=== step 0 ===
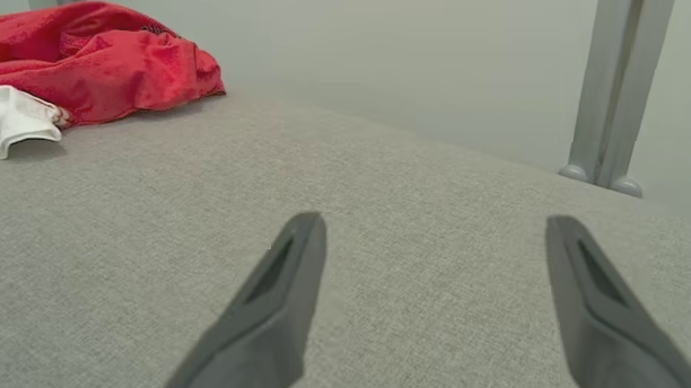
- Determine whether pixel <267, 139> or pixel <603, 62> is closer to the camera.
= pixel <267, 139>
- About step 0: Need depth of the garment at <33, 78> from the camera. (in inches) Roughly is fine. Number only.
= 19
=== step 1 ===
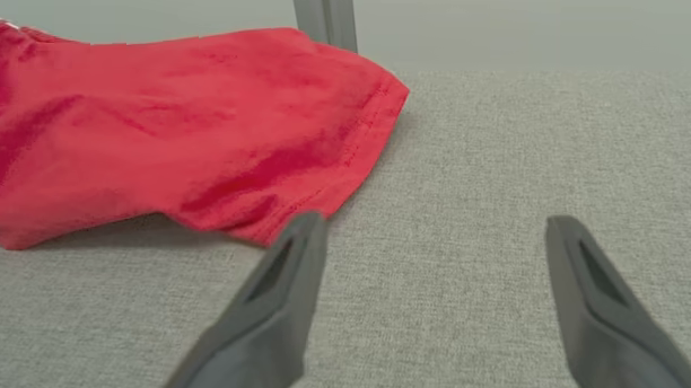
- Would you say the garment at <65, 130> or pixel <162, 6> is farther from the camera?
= pixel <162, 6>
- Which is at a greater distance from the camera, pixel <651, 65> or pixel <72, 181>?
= pixel <651, 65>
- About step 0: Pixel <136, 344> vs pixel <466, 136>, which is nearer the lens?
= pixel <136, 344>
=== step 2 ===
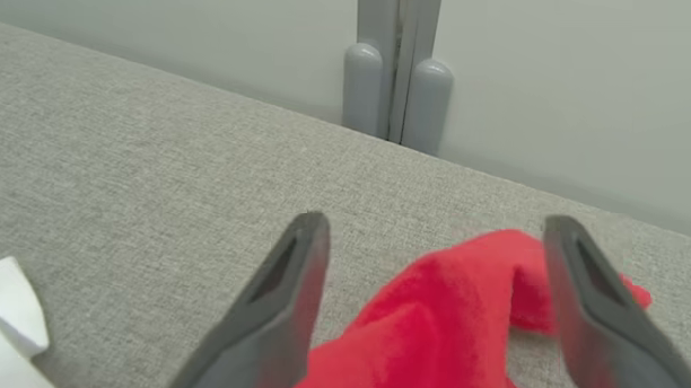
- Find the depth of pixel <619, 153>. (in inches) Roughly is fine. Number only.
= 20
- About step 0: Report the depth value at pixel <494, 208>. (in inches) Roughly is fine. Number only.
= 14
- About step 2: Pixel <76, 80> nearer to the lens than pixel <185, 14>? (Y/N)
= Y
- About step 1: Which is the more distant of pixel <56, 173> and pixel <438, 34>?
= pixel <438, 34>
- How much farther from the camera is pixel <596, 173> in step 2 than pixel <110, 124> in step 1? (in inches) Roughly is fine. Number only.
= 10
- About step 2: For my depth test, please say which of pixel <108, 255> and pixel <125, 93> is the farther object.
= pixel <125, 93>
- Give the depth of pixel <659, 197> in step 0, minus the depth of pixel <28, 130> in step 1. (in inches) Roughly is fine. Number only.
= 14
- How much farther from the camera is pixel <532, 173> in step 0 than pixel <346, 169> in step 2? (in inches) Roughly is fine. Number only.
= 7
